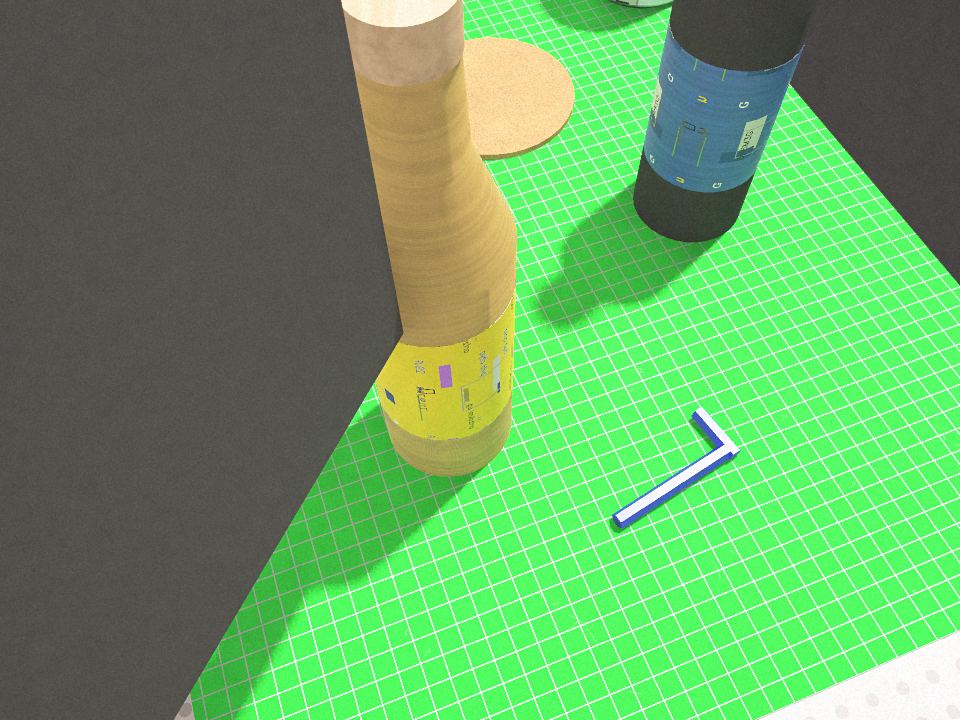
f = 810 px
If I'm looking through this camera, how far away is the hex key at pixel (683, 475)? Measure in m.
I'd say 0.368 metres.
depth from camera for the coaster at pixel (514, 96)
Measure in m.
Looks like 0.501 metres.
Is the surface at (438, 508) less than 0.6 metres from the camera? True or false?
True
Tell me if the bottle at pixel (436, 238) is nearer to the camera than 0.1 metres. True or false?
False
Depth check: which is nearer the camera, the surface at (603, 164) or the surface at (663, 500)?
Going with the surface at (663, 500).
the surface at (563, 527) or the surface at (509, 117) nearer to camera
The surface at (563, 527) is in front.
please estimate depth for the surface at (584, 442)
Measure in m.
The camera is 0.385 metres from the surface at (584, 442).
